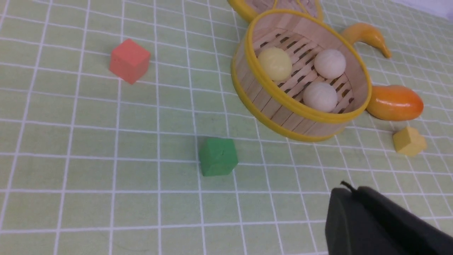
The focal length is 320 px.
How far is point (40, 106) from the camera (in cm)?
37.4
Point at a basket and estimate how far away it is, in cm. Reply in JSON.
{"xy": [287, 29], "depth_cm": 56.8}
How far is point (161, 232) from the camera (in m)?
0.349
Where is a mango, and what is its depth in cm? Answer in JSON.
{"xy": [395, 105], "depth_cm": 55.6}
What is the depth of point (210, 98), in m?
0.477
